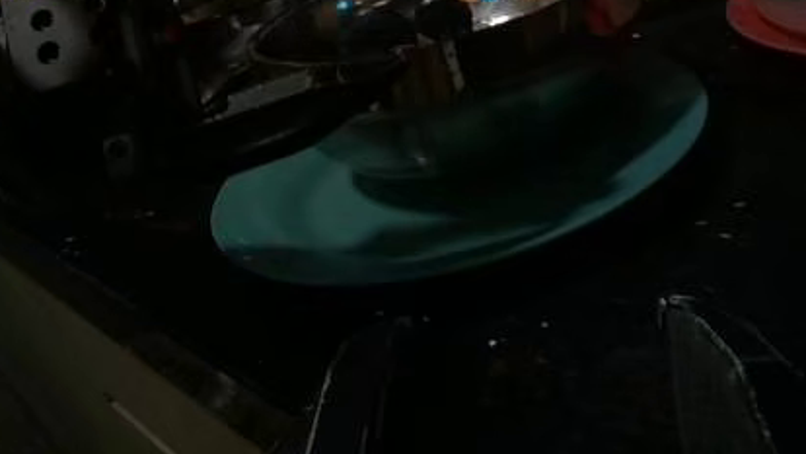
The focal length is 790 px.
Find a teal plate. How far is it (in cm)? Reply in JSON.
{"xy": [296, 219], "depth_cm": 32.6}
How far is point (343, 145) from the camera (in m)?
0.300
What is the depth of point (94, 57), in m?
0.217
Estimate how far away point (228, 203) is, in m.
0.339
